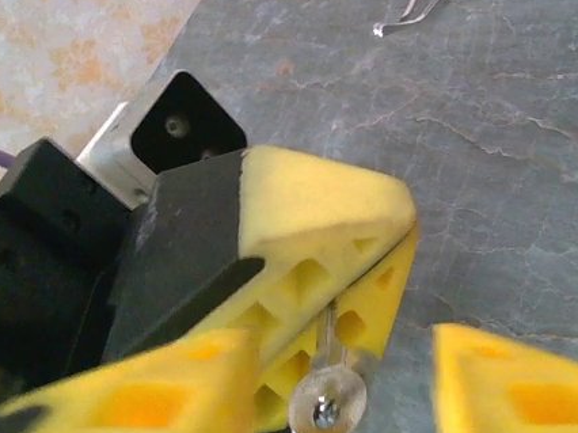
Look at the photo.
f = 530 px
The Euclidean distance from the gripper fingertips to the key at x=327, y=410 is 3.2 centimeters.
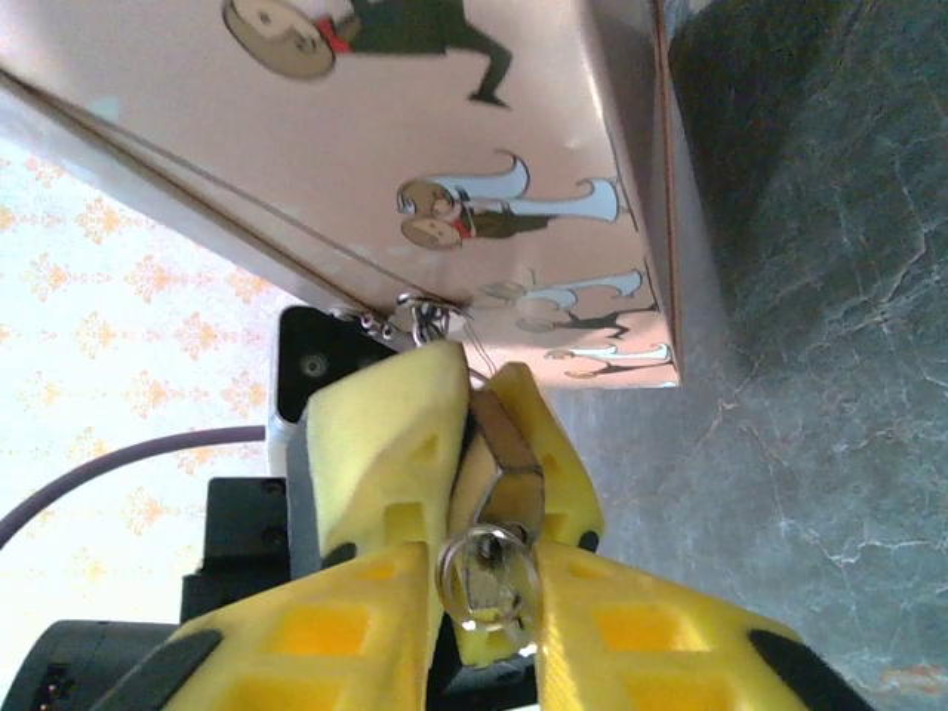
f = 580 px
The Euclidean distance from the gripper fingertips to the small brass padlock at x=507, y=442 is 2.1 centimeters.
